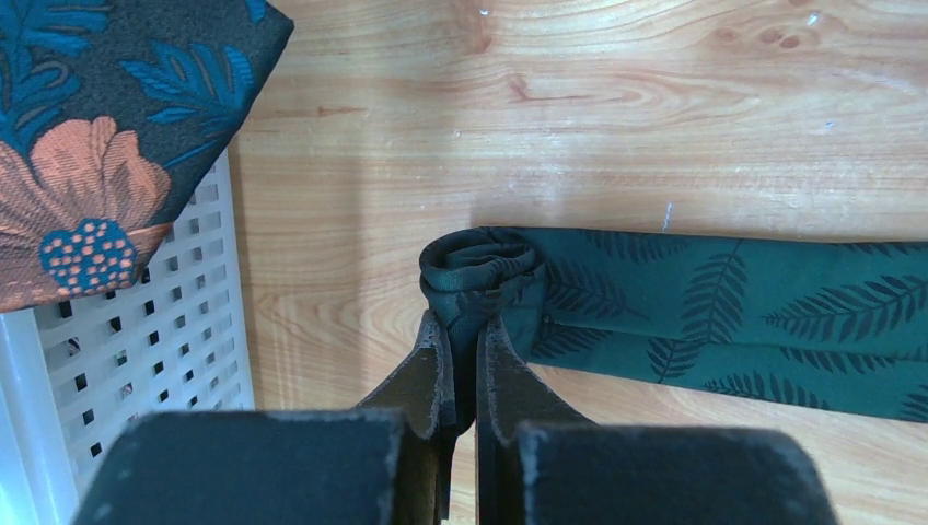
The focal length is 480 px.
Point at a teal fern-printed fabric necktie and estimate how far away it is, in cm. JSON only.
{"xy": [781, 322], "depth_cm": 14.1}
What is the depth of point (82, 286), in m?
0.079
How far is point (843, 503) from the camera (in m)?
0.154
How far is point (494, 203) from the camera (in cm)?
16.6
